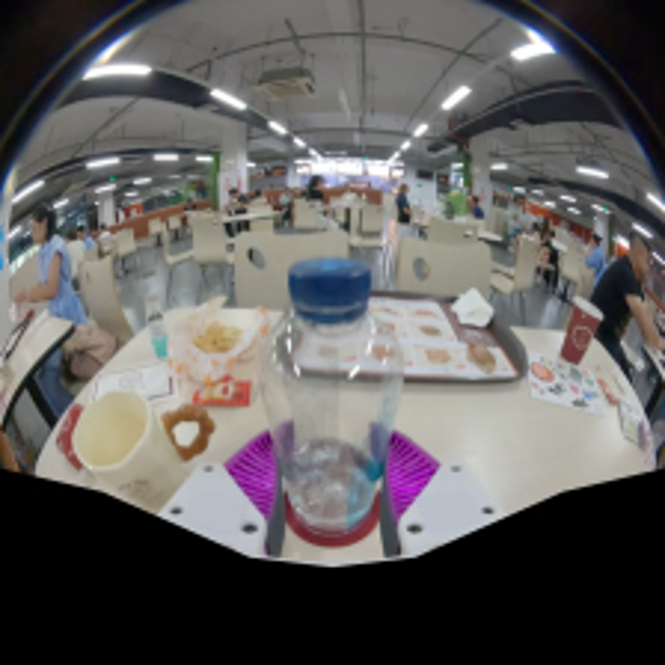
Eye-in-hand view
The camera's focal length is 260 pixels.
Operator: Compute the depth of the table @ column 506, row 446 in camera coordinates. Use metres. No need to be exact. Leave out the unit. Not visible? Then just say not visible.
Robot: 0.2
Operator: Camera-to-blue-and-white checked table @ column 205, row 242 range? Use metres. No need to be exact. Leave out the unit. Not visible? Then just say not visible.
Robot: not visible
Operator: Any tray in view?
Robot: yes
